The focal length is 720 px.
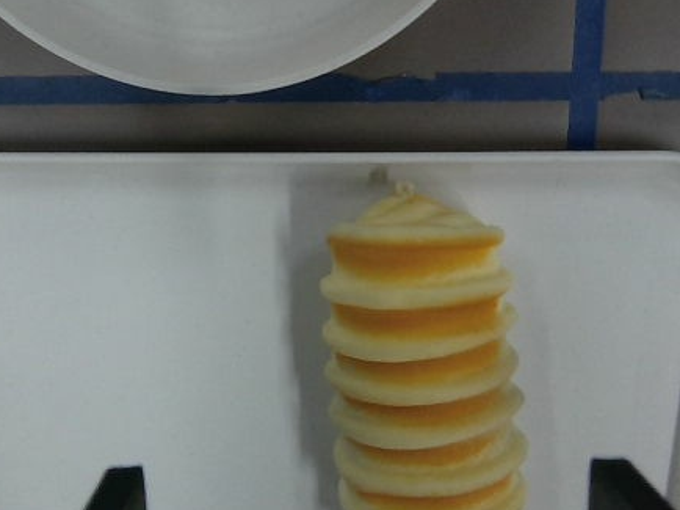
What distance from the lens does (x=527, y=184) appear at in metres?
0.259

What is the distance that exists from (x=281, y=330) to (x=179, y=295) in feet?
0.133

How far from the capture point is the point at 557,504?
0.988 feet

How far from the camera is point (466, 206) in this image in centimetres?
26.2

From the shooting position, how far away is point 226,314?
274 mm

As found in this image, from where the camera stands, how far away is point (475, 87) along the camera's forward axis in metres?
0.250

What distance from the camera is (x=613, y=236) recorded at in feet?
0.870

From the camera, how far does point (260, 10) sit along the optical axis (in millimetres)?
236

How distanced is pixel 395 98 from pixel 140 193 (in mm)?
98

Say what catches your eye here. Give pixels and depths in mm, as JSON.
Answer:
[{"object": "bread", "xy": [419, 389], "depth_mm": 238}, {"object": "white tray", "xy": [119, 313], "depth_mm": 273}]

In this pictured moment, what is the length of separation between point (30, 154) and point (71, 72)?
0.032 m

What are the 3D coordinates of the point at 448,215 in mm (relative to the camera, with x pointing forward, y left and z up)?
(240, -36, 13)

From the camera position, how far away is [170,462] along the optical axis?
0.962 ft

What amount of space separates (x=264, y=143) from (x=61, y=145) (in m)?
0.073

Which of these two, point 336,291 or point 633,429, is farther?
point 633,429

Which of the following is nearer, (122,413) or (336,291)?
(336,291)

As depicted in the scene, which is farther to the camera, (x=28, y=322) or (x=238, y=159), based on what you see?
(x=28, y=322)

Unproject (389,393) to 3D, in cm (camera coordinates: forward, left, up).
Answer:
(23.9, -1.6, -4.5)
